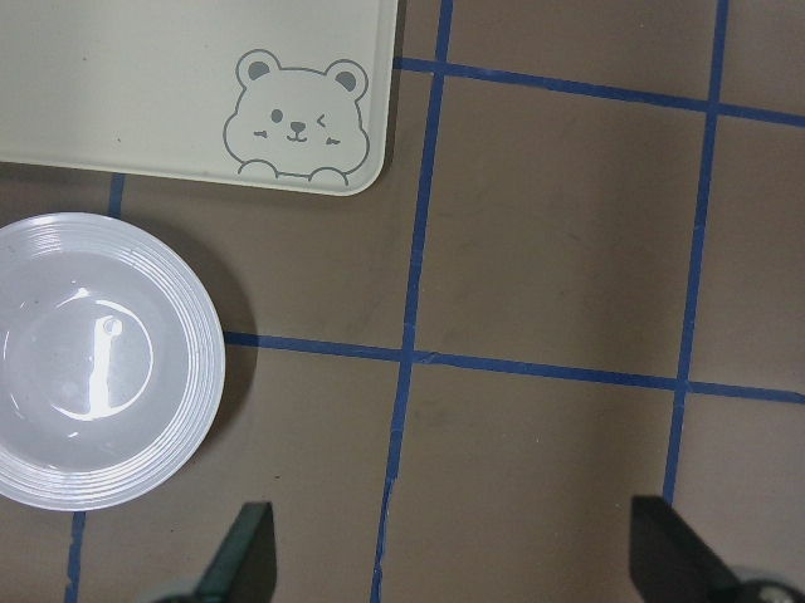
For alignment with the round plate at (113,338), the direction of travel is left.
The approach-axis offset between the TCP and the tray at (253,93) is 13.0 inches.
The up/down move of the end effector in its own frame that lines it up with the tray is 7.8 inches up.
